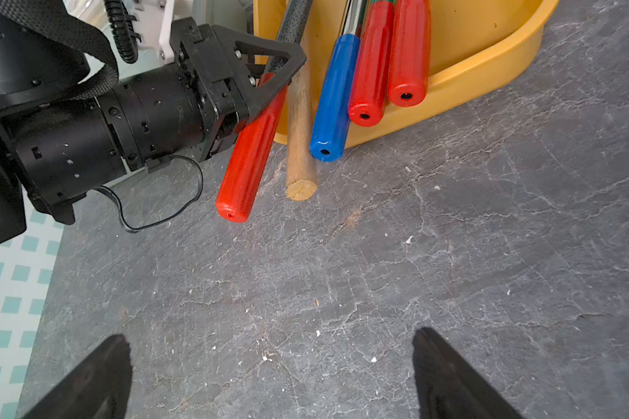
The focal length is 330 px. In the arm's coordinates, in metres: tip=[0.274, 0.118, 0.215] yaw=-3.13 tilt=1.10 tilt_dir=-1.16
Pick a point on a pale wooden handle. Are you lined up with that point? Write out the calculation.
Pale wooden handle: at (300, 165)
Where the gripper would land, going straight down: (442, 363)
Gap right in the picture: about -0.046 m
Gap up in the picture: about 0.121 m
Picture right, in the arm's axes = (cos(yaw), sin(yaw)) = (cos(-3.13), sin(-3.13)) = (-1.000, -0.012)
Picture up, in the arm's axes = (-sin(yaw), cos(yaw)) = (0.012, -1.000)
Move = gap right * picture right + gap up * picture up = -0.046 * (-1.000, -0.012) + 0.121 * (0.012, -1.000) = (0.047, -0.120) m
New position = tip + move = (0.274, 0.118) + (0.047, -0.120) = (0.321, -0.002) m
Length of the move = sqrt(0.047^2 + (-0.120)^2) = 0.129 m
Lined up (within 0.02 m)? 0.129 >= 0.02, so no
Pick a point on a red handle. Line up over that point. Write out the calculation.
Red handle: at (411, 16)
Where the gripper would land, going straight down: (442, 363)
Gap right in the picture: about 0.048 m, after correcting for the viewing angle (in raw pixels, the point is left of the landing spot)
Gap up in the picture: about 0.213 m
Picture right, in the arm's axes = (cos(yaw), sin(yaw)) = (cos(-3.13), sin(-3.13)) = (-1.000, -0.012)
Picture up, in the arm's axes = (-sin(yaw), cos(yaw)) = (0.012, -1.000)
Move = gap right * picture right + gap up * picture up = 0.048 * (-1.000, -0.012) + 0.213 * (0.012, -1.000) = (-0.045, -0.214) m
New position = tip + move = (0.274, 0.118) + (-0.045, -0.214) = (0.229, -0.096) m
Length of the move = sqrt((-0.045)^2 + (-0.214)^2) = 0.219 m
Lined up before the move (within 0.02 m)? 0.219 >= 0.02, so no
